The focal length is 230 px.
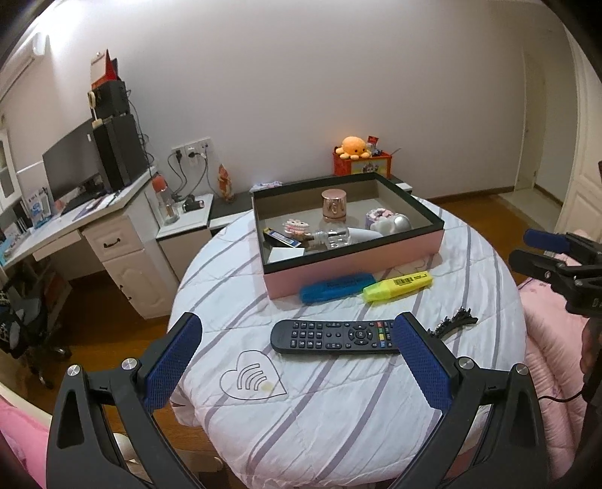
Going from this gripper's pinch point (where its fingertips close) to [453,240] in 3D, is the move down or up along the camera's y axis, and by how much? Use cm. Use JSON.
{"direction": "up", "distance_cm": 4.6}

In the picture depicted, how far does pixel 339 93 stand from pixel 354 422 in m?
1.504

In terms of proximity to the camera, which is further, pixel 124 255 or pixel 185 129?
pixel 185 129

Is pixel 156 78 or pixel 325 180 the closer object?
pixel 325 180

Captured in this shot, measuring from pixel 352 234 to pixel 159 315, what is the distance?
1.285 metres

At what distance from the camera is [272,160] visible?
1.347 metres

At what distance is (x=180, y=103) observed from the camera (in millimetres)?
1003

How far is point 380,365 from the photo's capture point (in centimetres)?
20.8

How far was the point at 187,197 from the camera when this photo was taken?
4.216ft

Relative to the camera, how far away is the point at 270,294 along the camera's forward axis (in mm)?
300

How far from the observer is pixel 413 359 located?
8.3 cm

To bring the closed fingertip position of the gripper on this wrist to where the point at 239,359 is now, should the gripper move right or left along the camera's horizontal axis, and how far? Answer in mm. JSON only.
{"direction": "left", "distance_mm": 61}

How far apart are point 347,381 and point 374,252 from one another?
0.168m

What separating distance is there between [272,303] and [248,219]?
0.784ft

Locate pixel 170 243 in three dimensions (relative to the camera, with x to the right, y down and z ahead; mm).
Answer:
(-645, -21, 1079)

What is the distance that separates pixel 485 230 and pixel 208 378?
2096mm

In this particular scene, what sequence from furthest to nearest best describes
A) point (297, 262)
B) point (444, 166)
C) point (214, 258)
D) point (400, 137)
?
point (444, 166) → point (400, 137) → point (214, 258) → point (297, 262)

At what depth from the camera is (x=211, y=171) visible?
50.88 inches

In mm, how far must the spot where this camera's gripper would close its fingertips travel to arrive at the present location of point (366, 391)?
139

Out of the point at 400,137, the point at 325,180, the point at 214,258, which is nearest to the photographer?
the point at 214,258

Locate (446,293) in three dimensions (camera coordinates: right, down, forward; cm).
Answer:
(20.6, 6.4, 26.4)

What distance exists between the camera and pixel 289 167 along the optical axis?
139.6 cm

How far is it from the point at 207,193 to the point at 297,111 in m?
0.745

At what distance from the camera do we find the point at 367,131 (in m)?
1.351

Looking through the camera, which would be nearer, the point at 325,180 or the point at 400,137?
the point at 325,180

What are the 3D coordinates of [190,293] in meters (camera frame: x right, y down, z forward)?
(-0.159, 0.071, 0.324)

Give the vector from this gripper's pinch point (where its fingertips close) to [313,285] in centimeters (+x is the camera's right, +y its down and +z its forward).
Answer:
(2.4, 1.5, 16.8)
